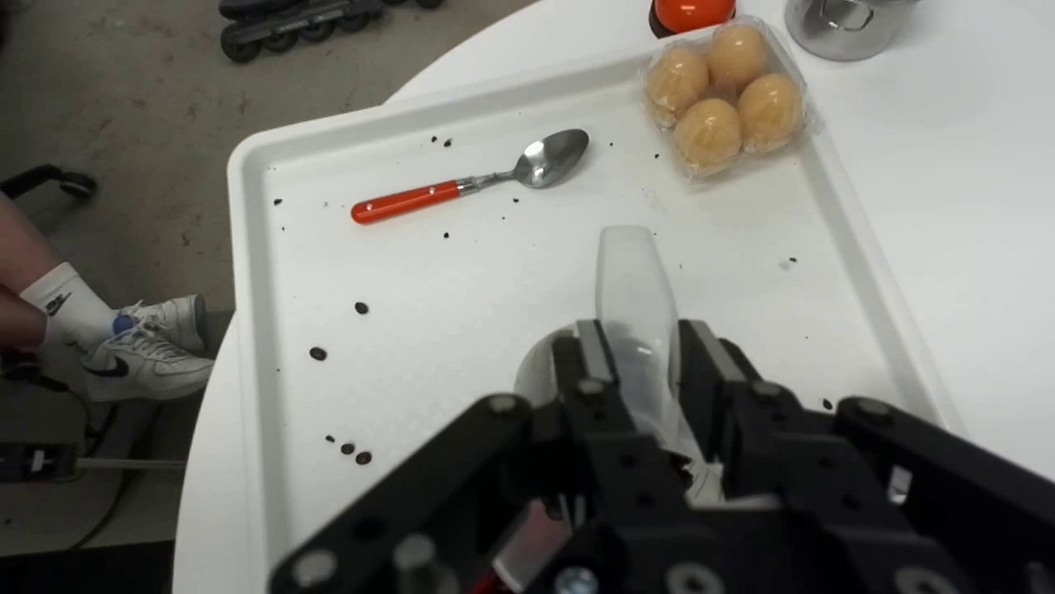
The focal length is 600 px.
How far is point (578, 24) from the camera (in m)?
0.519
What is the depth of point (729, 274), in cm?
43.2
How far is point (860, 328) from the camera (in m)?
0.411
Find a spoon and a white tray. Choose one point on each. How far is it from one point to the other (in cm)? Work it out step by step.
Spoon: at (412, 200), depth ≈ 46.3 cm
White tray: at (251, 346), depth ≈ 43.0 cm
Difference in the image plane ≈ 15.4 cm
Depth difference = 46.3 − 43.0 = 3.3 cm
Distance = √(difference in the image plane² + depth difference²) = √(15.4² + 3.3²) = 15.7 cm
